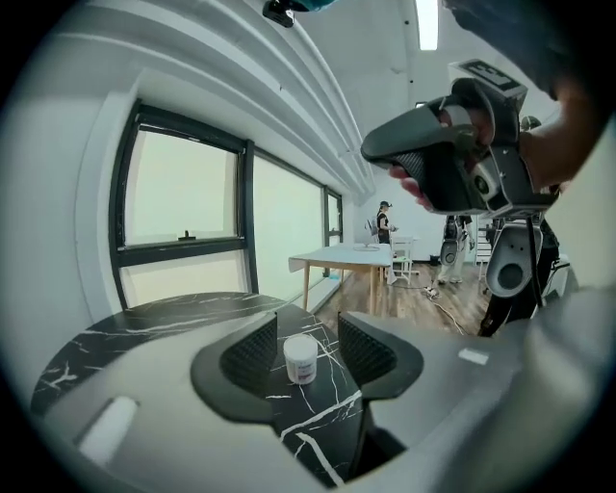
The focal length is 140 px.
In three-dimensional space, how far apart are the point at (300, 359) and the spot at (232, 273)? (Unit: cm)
Roughly 108 cm.
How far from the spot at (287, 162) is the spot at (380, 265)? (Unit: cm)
Roughly 146 cm.
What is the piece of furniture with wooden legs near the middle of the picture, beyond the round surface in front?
It is a table with a light-coloured top.
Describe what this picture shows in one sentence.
A fisheye view from a gripper shows a small white container on a round black marble-patterned table, in a white room with large windows, a wooden-legged table and people in the background.
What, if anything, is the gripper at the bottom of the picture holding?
Nothing; its jaws are open.
